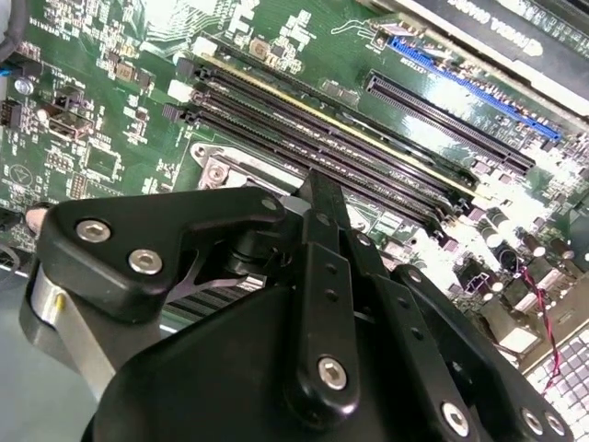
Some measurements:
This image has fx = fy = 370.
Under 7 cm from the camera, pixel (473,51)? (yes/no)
no
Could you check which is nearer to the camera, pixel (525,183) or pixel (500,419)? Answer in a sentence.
Pixel (500,419) is in front.
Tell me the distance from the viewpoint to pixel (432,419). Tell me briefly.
Approximately 6.4 cm.
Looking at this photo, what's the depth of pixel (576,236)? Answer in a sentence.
Its depth is about 19.6 cm.
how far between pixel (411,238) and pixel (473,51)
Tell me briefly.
Straight line: 12.3 cm.
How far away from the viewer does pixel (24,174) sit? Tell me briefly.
Approximately 19.8 cm.
